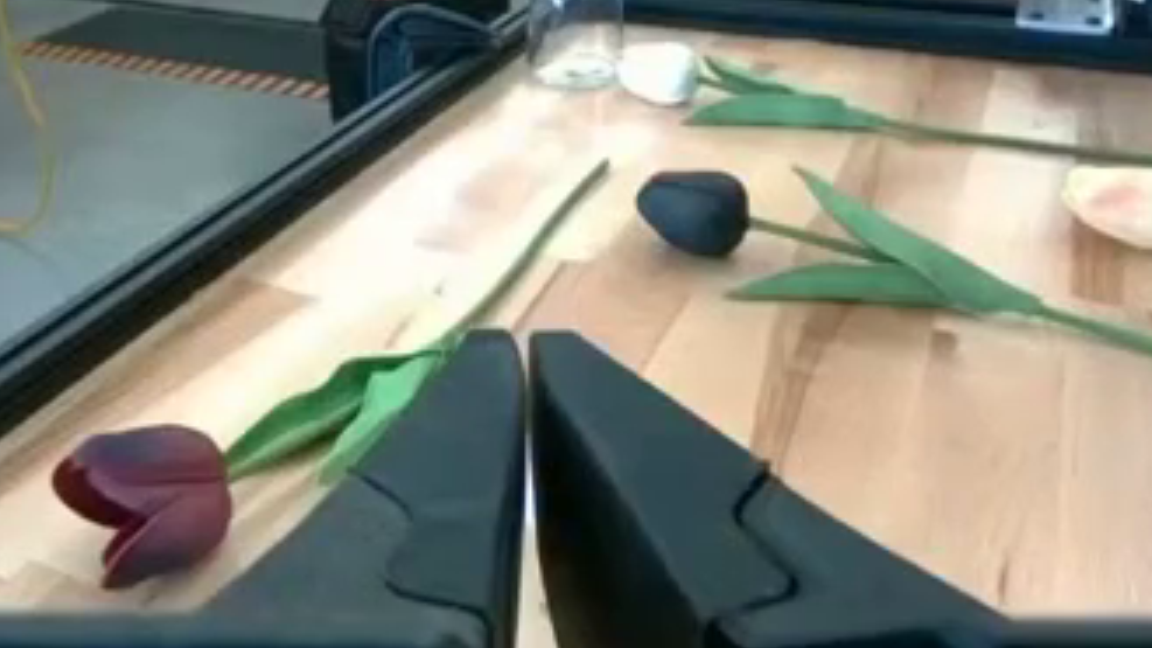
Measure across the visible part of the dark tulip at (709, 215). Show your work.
True size ≈ 4.3 cm
Edge pixels: (642, 215), (747, 215)
Apparent size = 747 − 642 = 105 px
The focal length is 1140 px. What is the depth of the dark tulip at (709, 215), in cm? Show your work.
Distance = focal length × true size ÷ apparent size = 1140 × 4.3 ÷ 105 = 46.7 cm
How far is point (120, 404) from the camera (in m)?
0.40
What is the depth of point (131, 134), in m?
2.86
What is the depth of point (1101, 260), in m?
0.45
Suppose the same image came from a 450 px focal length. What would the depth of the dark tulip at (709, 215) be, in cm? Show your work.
Distance = focal length × true size ÷ apparent size = 450 × 4.3 ÷ 105 = 18.4 cm
